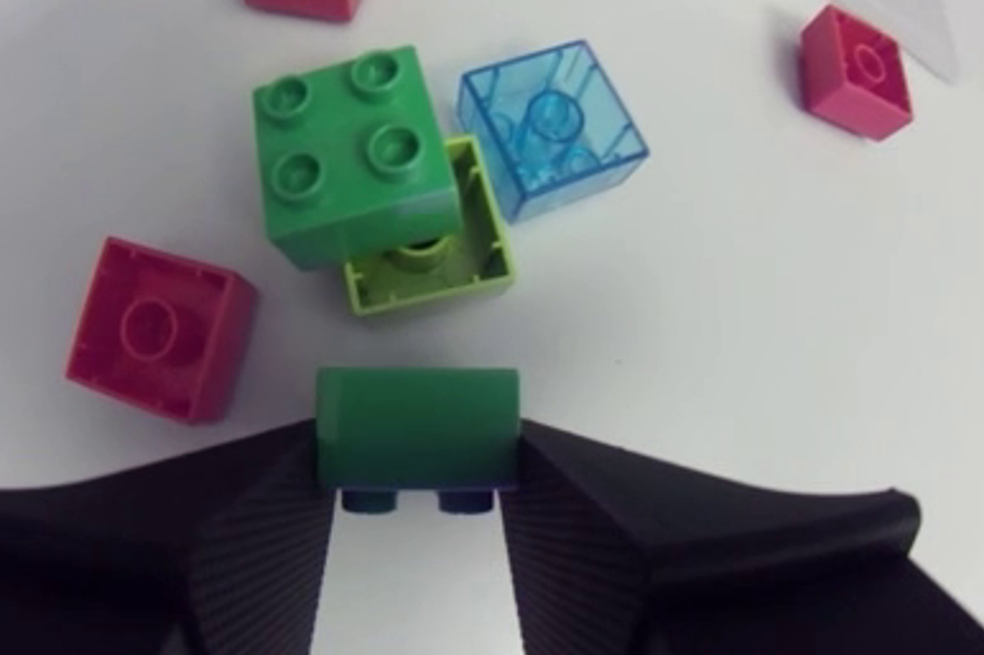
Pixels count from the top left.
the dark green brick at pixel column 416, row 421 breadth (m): 0.02
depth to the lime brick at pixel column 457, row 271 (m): 0.12
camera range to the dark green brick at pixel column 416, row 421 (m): 0.10
